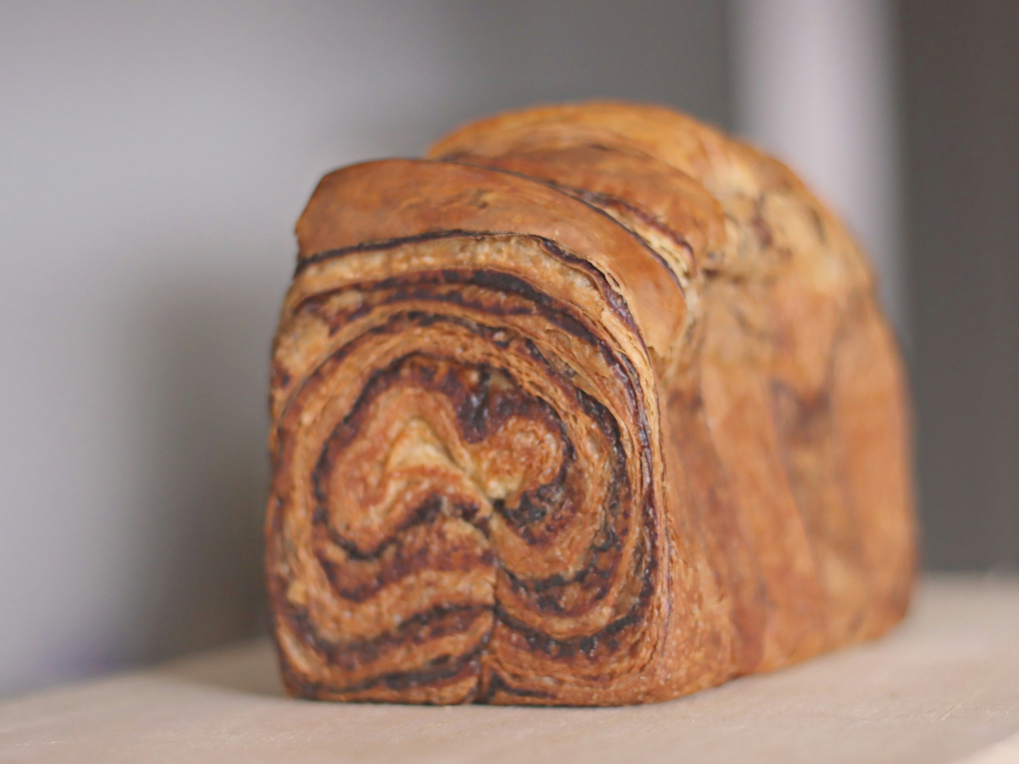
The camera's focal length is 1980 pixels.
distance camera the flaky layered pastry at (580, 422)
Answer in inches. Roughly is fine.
Approximately 20 in.
